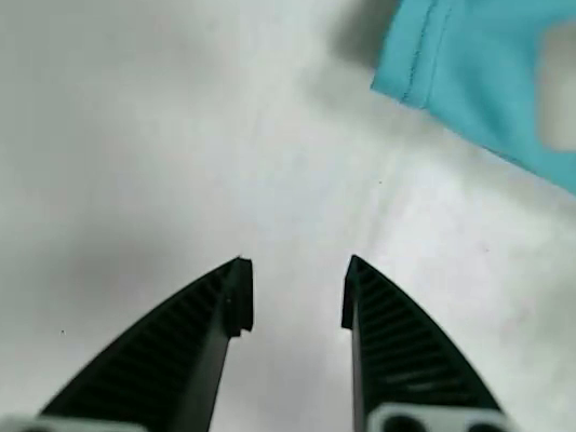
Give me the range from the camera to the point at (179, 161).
198 mm.
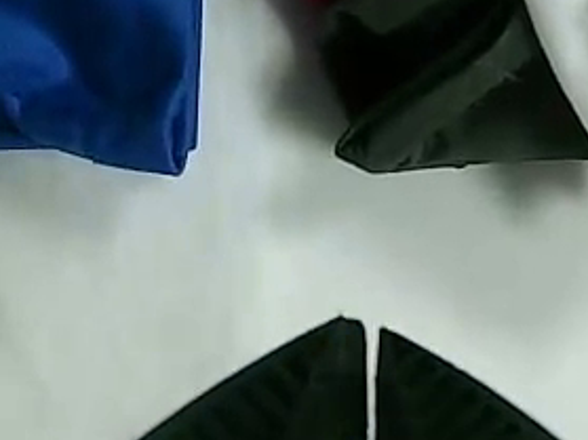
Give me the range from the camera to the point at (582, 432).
239 mm.
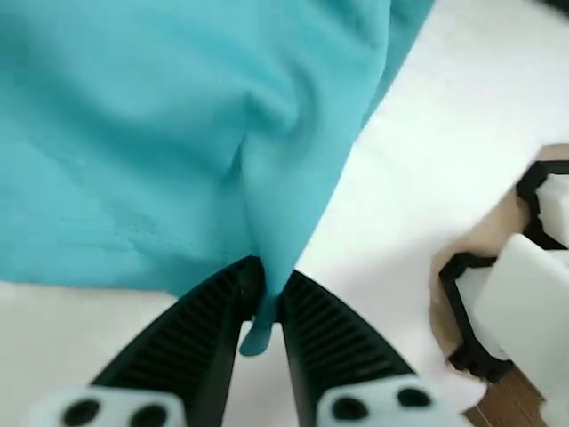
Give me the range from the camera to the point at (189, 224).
152 mm.
